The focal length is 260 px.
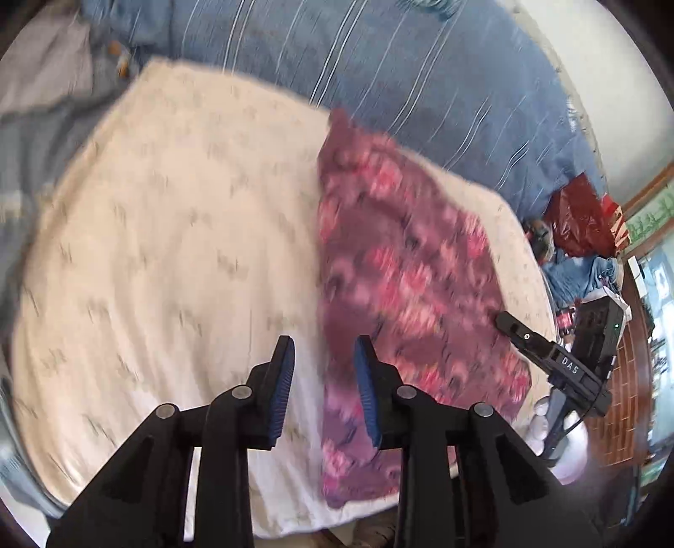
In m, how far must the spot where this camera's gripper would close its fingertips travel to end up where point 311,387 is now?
0.057

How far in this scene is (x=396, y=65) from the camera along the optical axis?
0.311 m

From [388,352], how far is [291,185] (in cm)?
17.2

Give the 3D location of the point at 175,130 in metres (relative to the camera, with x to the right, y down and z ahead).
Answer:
(-0.151, -0.146, 0.196)

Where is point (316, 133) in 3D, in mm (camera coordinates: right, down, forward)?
(-14, -185, 300)

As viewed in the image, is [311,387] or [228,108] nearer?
[311,387]

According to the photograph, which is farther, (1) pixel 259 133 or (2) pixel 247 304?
(1) pixel 259 133

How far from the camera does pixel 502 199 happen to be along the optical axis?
571 millimetres

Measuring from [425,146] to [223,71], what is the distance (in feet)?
1.265

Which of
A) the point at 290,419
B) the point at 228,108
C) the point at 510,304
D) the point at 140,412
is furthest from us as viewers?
the point at 510,304

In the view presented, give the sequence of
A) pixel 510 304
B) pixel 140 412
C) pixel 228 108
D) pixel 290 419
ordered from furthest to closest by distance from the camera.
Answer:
pixel 510 304 > pixel 228 108 > pixel 290 419 > pixel 140 412

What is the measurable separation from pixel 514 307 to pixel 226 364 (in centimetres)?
51.3

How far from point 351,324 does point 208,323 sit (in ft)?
0.298

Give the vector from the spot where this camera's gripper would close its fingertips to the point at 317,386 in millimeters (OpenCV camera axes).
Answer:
(-6, 42, 40)

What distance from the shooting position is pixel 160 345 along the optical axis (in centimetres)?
13.3

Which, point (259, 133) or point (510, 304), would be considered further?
point (510, 304)

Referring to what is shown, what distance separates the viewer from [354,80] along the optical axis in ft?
1.068

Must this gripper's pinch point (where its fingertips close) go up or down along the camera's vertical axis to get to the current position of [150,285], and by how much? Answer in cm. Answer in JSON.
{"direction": "up", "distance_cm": 2.9}

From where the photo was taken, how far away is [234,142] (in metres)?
0.225

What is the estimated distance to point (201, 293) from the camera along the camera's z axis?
157 mm

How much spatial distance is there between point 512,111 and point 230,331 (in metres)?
0.664

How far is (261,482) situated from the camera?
129mm

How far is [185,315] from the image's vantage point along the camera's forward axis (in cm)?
14.7

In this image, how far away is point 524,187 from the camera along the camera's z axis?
55.7 centimetres

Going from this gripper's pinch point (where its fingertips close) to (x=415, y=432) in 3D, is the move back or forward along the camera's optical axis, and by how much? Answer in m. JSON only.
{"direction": "back", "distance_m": 0.072}

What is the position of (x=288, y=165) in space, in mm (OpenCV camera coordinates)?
(-39, -114, 247)

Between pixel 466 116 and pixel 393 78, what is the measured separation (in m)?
0.180
